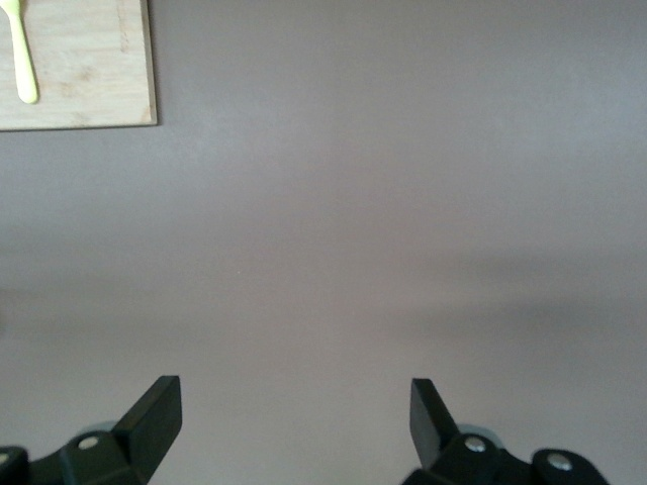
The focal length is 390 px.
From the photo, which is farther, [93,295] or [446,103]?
[93,295]

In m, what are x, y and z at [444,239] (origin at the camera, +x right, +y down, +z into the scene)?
(0.157, -0.005, 0.518)

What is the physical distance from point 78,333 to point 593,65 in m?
0.79

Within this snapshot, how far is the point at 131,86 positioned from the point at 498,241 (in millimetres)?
516

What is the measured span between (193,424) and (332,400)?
21.7cm

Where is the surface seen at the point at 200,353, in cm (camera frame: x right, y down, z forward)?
(-18.3, 16.0, 57.0)

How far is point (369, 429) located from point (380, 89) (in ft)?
1.56

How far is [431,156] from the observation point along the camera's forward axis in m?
0.50

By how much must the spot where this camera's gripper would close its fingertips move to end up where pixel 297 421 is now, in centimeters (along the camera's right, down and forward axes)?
(-3.1, 20.5, 41.5)

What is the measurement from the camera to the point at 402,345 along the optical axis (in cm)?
54.7

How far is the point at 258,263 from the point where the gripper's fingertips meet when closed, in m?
0.39

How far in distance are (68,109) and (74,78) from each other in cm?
4.1

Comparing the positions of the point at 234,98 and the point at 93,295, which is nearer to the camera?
the point at 234,98

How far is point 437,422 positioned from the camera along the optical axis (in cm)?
11.6

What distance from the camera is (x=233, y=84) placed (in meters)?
0.50

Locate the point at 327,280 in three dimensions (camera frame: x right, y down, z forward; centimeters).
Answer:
(0.1, 5.0, 53.8)

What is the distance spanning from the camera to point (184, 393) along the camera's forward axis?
58.3 centimetres

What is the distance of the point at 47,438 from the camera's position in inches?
24.08

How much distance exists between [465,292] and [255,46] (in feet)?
1.38

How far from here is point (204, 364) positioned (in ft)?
1.88

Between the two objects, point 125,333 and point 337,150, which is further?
point 125,333

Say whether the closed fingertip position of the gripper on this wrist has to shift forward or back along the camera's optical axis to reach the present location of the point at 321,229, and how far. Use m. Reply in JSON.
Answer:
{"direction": "forward", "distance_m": 0.363}

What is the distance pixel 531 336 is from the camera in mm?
533

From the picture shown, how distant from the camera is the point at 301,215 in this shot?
0.53 m

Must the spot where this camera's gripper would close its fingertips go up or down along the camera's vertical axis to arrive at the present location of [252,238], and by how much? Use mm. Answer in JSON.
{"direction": "up", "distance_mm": 67}
